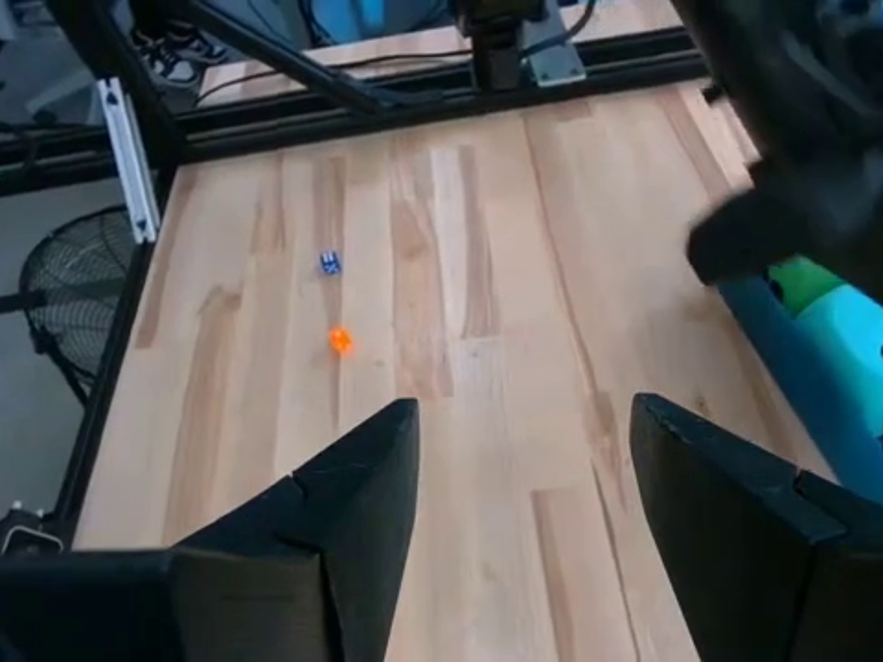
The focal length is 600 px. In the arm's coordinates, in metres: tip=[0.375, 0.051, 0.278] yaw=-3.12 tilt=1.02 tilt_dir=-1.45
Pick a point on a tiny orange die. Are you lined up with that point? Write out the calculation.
Tiny orange die: pixel (339, 341)
Where the gripper would land, going straight down: below the picture
Gap right in the picture ≈ -0.171 m
Gap up in the picture ≈ 0.230 m
Picture right, in the arm's axes = (cos(yaw), sin(yaw)) = (cos(-3.12), sin(-3.12)) = (-1.000, -0.022)
Picture up, in the arm's axes = (-sin(yaw), cos(yaw)) = (0.022, -1.000)
Move = gap right × picture right + gap up × picture up = -0.171 × (-1.000, -0.022) + 0.230 × (0.022, -1.000) = (0.176, -0.226) m
Target = tip + move = (0.375, 0.051) + (0.176, -0.226) = (0.551, -0.175) m
Length of the move = √(0.176² + (-0.226)²) = 0.286 m
Lined up (within 0.02 m)? 0.286 ≥ 0.02, so no
